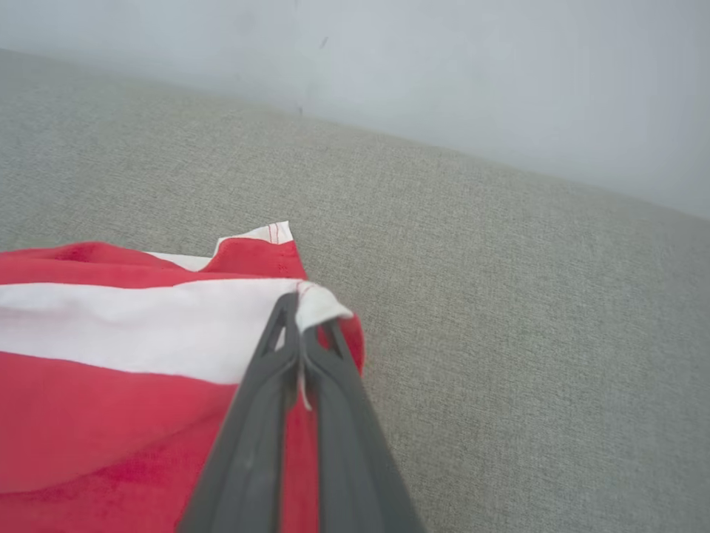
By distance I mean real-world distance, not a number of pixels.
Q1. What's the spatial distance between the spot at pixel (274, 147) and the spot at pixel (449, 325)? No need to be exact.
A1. 206 mm

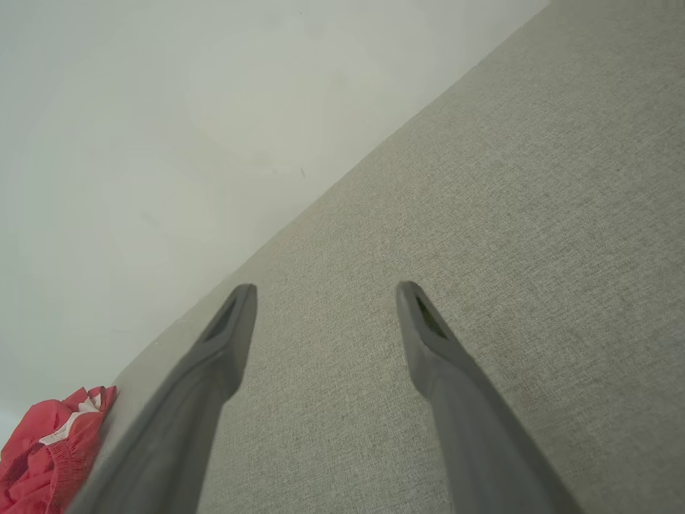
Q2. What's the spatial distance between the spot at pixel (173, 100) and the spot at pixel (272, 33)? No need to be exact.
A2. 184 mm

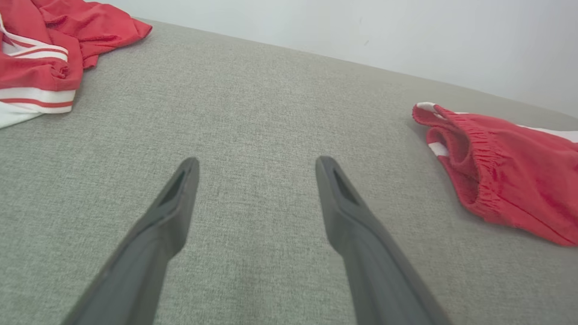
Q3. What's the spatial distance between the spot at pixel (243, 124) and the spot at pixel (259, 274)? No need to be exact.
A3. 129 mm

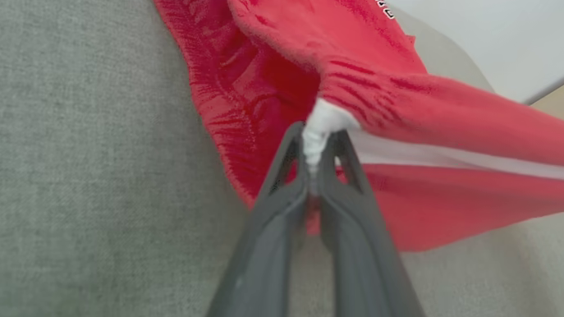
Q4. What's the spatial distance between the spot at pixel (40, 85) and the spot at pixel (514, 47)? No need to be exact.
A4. 1067 mm

